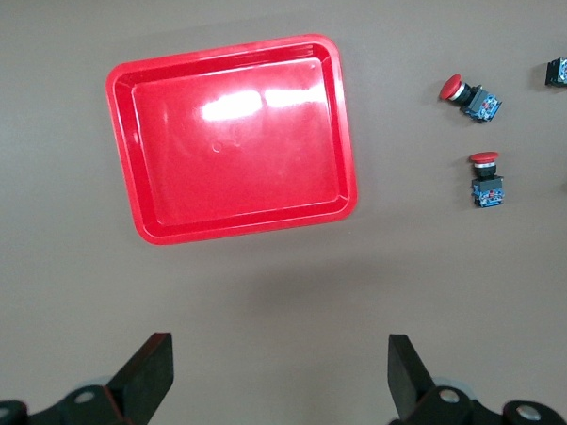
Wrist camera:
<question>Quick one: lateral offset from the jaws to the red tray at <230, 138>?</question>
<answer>Left: 10.1 centimetres.</answer>
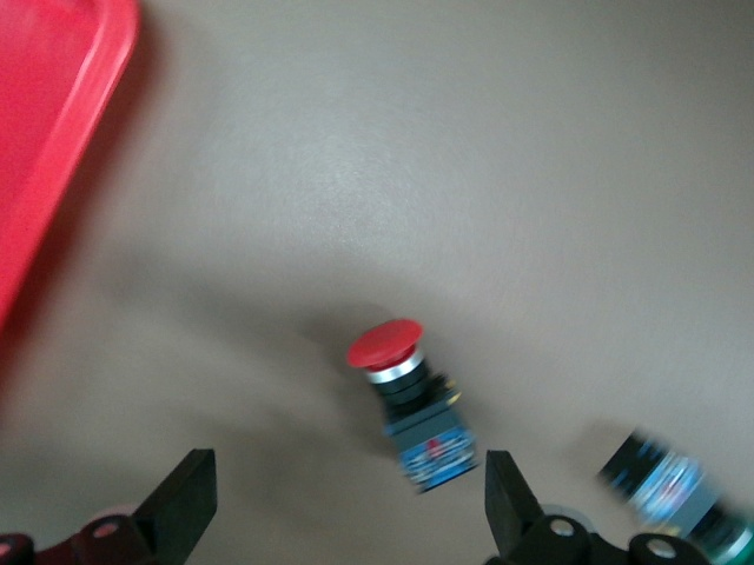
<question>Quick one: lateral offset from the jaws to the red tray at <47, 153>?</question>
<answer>Left: 12.8 centimetres.</answer>
